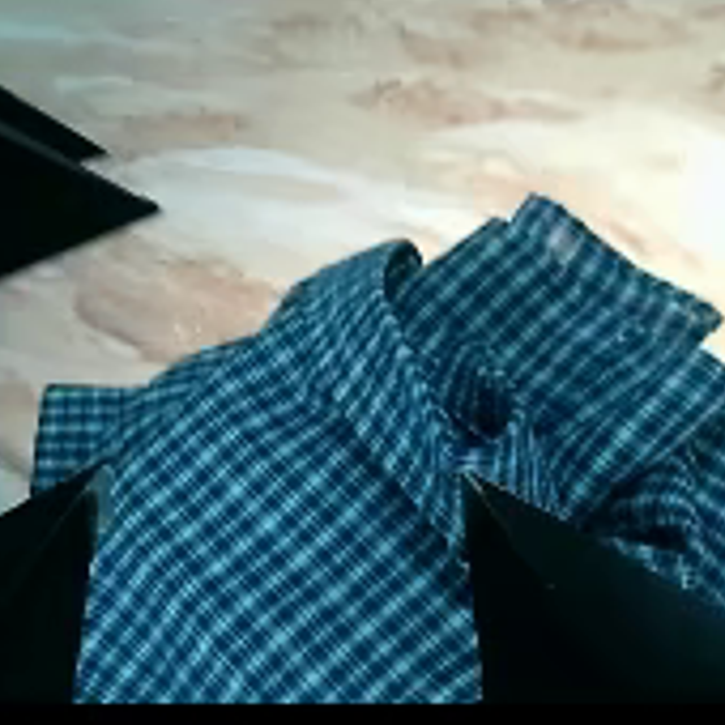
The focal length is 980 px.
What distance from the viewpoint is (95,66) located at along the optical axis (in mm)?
619

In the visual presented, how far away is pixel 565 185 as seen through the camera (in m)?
0.505

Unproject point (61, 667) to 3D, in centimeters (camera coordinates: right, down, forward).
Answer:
(-4.3, 4.4, 13.7)

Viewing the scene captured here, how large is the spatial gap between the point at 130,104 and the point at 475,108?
0.218m

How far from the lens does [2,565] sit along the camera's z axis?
11.8 cm

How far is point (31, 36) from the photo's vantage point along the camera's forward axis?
25.23 inches

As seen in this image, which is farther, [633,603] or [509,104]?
[509,104]

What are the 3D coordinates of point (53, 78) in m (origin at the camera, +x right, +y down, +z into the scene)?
(-0.201, -0.185, 0.628)

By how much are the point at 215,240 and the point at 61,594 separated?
0.440m

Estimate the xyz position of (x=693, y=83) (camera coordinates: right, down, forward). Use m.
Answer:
(0.159, -0.135, 0.497)

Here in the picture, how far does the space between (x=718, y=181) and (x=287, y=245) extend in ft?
0.718

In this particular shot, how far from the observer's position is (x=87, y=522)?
0.143m

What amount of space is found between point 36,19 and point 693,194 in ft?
1.411

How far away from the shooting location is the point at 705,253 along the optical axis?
0.476m

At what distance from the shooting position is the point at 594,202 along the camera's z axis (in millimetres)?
498

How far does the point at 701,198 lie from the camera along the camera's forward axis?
1.585ft

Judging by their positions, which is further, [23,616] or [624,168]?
[624,168]

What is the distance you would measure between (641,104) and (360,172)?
0.146m

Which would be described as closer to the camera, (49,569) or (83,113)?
(49,569)

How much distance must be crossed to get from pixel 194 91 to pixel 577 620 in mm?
531

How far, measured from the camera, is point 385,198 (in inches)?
21.06
